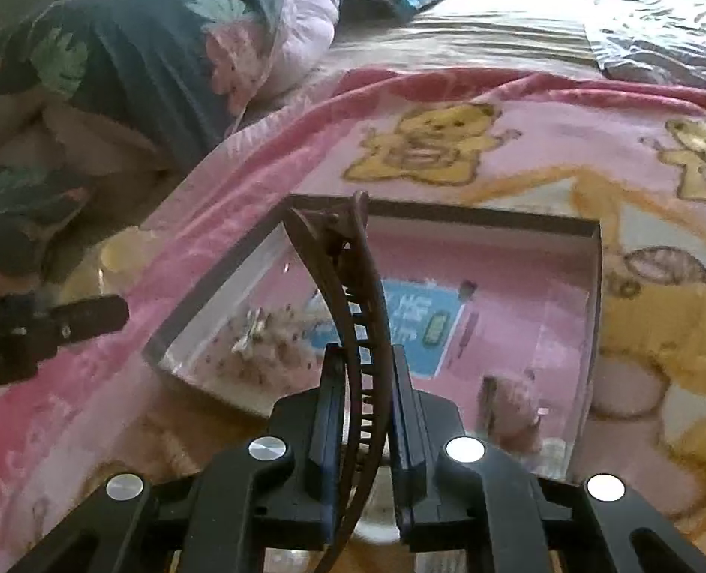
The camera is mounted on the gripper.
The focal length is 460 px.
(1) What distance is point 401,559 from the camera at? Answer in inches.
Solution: Maybe 8.4 inches.
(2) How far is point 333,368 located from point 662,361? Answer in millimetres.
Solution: I get 266 millimetres.
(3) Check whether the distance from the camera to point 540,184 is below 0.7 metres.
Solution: Yes.
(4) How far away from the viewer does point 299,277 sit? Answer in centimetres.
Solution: Somewhere near 41.0 centimetres.
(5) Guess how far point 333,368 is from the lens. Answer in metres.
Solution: Somewhere near 0.110 metres.
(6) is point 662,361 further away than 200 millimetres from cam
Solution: Yes.
